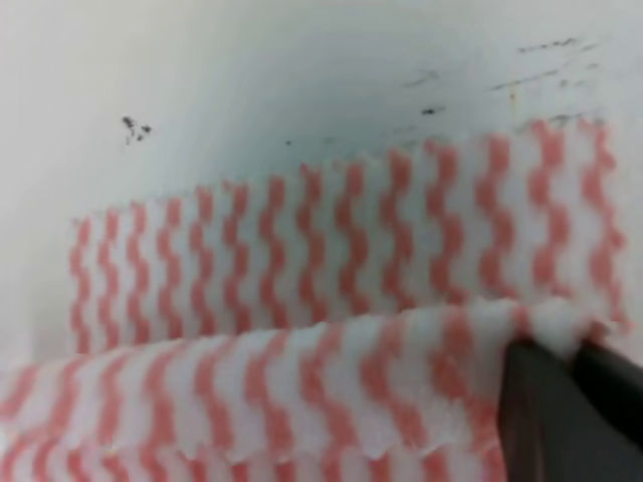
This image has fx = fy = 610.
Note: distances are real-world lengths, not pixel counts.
Operator: Tell me how far it is between the point at (x=259, y=173) and the point at (x=215, y=147).
Robot: ~0.9 in
Operator: Compute the norm of the vector from the point at (x=103, y=73) to the point at (x=555, y=98).
Robot: ~7.1 in
Operator: The point at (x=60, y=215) is how far from the point at (x=211, y=125)?
Robot: ~3.1 in
Operator: Between the point at (x=103, y=73) and the point at (x=555, y=98), which is further from where the shot was taken?
Robot: the point at (x=103, y=73)
Operator: the point at (x=215, y=147) further from lens than the point at (x=436, y=40)
Reply YES or NO.
Robot: YES
Operator: Is the gap between the camera and the point at (x=211, y=125) smaller than 4 in? Reply YES or NO.
Robot: NO
